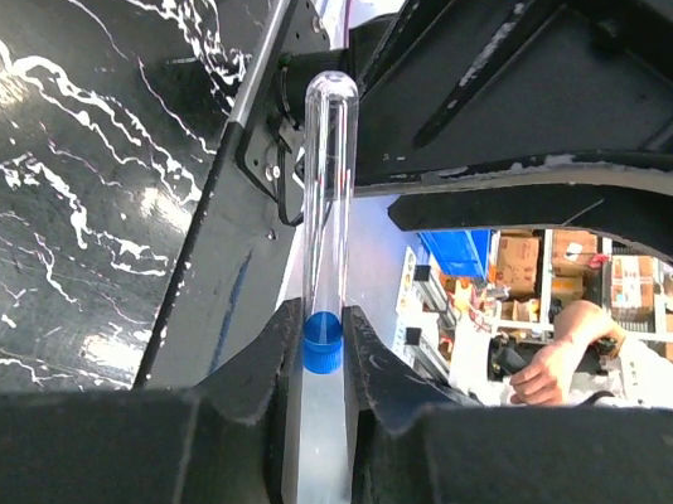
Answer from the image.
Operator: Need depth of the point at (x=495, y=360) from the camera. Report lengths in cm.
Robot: ~109.7 cm.
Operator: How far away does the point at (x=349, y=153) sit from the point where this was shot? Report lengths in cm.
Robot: ~12.8 cm.
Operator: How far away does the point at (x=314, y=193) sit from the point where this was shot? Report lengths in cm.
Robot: ~12.9 cm.
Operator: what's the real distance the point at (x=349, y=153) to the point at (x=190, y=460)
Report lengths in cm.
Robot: ~9.8 cm.
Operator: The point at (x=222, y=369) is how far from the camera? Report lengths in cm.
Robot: ~9.2 cm.
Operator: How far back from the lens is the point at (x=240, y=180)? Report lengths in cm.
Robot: ~39.5 cm.
